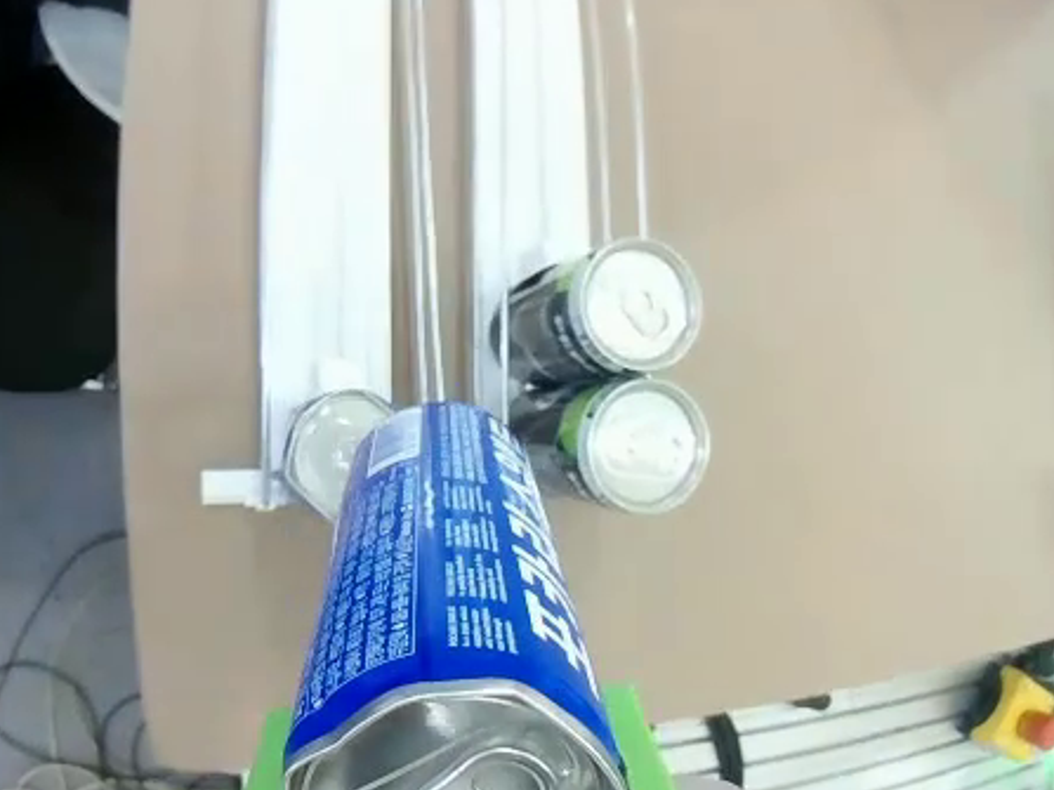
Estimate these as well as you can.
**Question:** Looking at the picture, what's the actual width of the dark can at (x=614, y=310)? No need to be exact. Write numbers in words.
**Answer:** Forty-eight millimetres.

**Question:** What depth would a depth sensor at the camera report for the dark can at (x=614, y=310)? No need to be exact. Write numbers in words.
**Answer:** Three hundred thirty-one millimetres.

